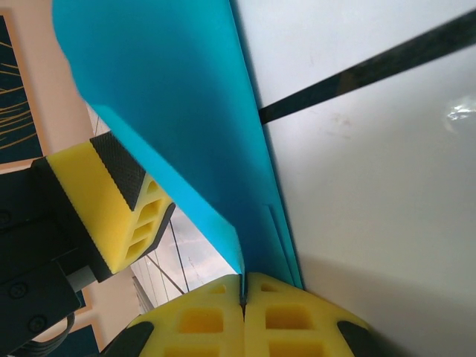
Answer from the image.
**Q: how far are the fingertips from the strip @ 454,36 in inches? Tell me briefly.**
Approximately 3 inches.

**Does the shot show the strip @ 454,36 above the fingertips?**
Yes.

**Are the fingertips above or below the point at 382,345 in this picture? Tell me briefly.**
The fingertips appear above the point at 382,345 in the picture.

